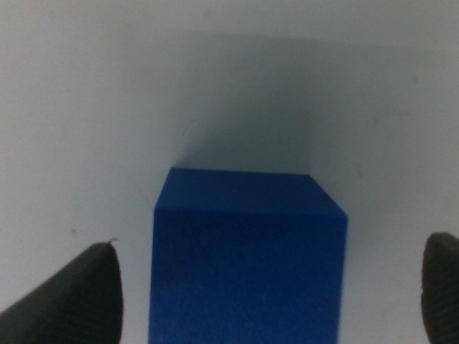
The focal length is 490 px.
The blue cube: offset from the fingertips, in the hand frame? Answer in a sentence.
Along the gripper's own axes, the blue cube is offset from the fingertips by 0.6 cm left, 0.8 cm up and 0.6 cm forward.

